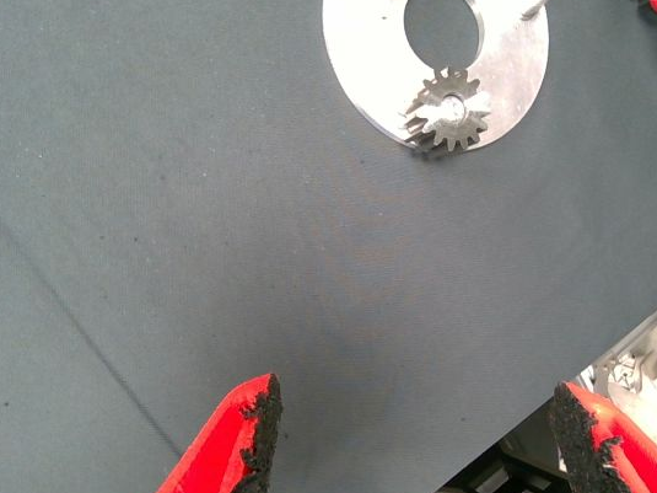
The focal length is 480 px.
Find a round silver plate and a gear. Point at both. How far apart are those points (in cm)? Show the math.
Round silver plate: pixel (380, 71), depth: about 25.4 cm
Gear: pixel (447, 110), depth: about 24.8 cm
Difference in the image plane: about 4.2 cm
Depth difference = 25.4 - 24.8 = 0.6 cm
Straight-line distance = sqrt(difference in the image plane^2 + depth difference^2) = sqrt(4.2^2 + 0.6^2) = 4.2 cm
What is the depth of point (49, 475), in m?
0.221
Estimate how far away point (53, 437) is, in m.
0.221
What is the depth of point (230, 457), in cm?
7.7
